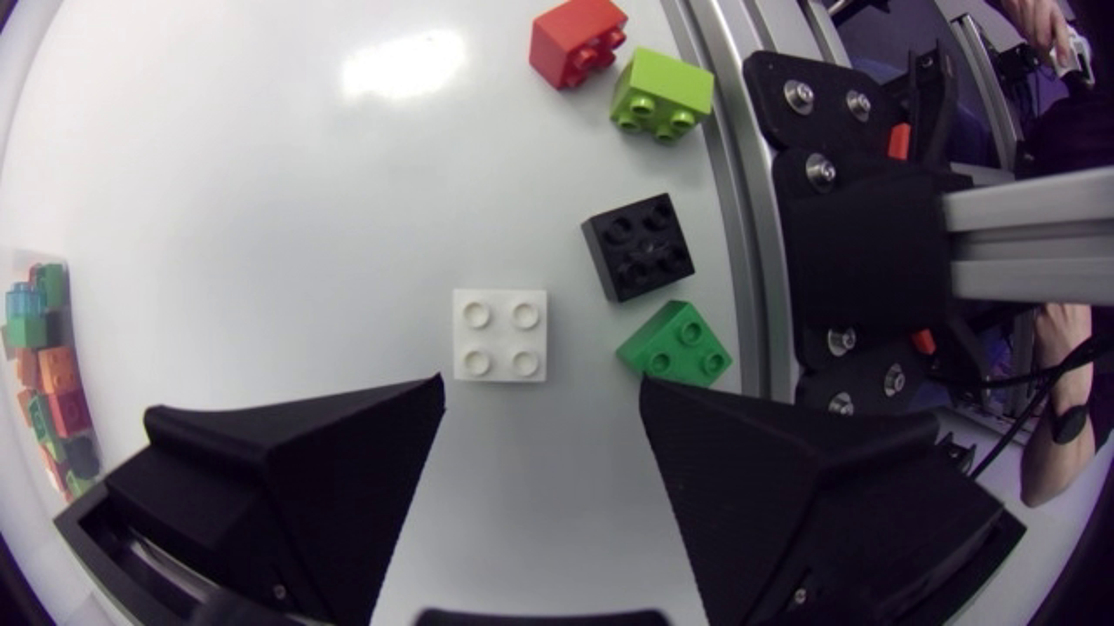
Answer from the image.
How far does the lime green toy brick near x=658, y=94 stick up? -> 0.031 m.
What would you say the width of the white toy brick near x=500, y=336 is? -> 0.031 m.
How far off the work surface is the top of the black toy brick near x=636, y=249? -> 0.022 m.
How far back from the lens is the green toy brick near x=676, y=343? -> 0.136 m.
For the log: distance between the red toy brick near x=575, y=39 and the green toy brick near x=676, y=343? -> 0.115 m.
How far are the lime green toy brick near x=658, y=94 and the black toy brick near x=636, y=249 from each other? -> 0.056 m.
